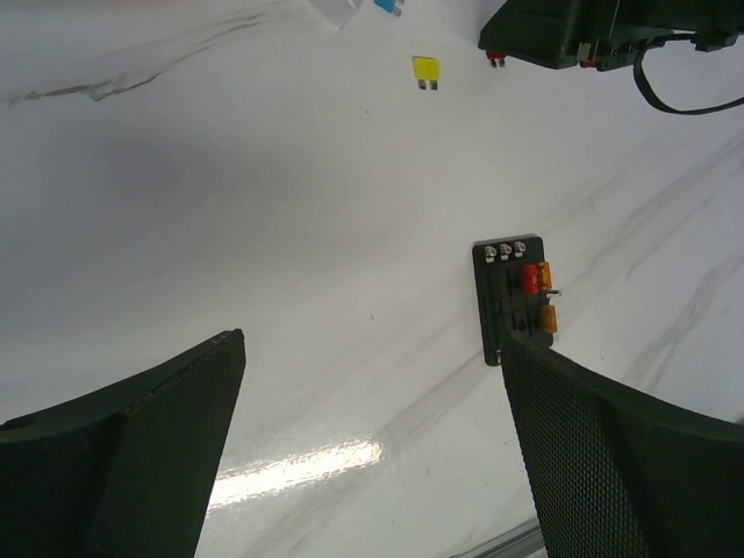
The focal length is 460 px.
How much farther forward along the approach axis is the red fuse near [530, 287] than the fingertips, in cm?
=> 11.0 centimeters in the pointing direction.
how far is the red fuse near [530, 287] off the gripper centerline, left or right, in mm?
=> Close to 113 millimeters to the right.
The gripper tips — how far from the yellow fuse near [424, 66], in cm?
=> Distance is 21.7 centimeters.
